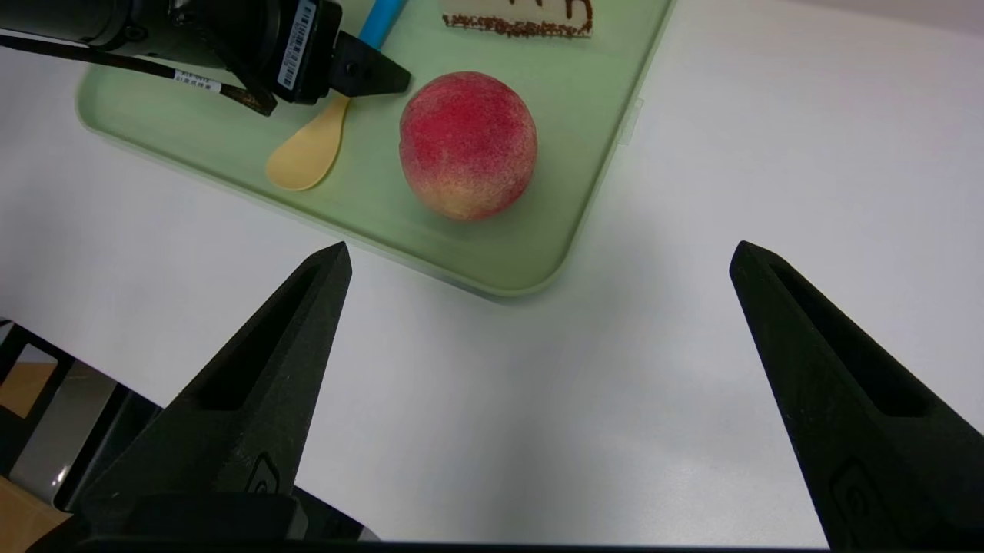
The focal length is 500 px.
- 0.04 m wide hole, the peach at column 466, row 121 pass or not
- no
